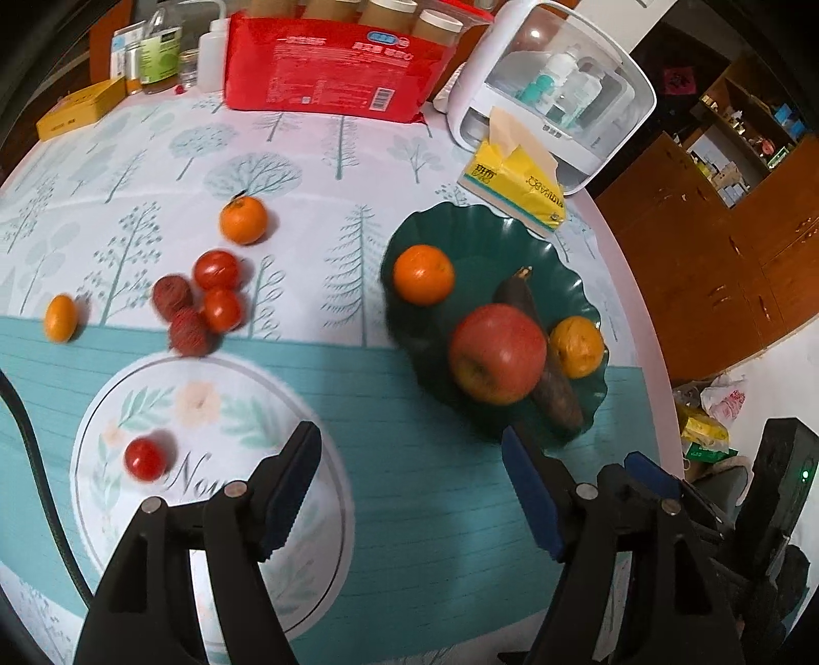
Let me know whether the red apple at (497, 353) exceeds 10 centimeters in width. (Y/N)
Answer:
N.
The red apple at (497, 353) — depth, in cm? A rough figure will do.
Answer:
It's about 18 centimeters away.
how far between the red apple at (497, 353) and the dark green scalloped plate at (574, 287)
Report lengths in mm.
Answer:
194 millimeters or so.
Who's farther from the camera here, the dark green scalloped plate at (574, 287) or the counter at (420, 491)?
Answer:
It's the dark green scalloped plate.
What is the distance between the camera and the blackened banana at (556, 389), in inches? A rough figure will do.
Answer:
Estimated at 9 inches.
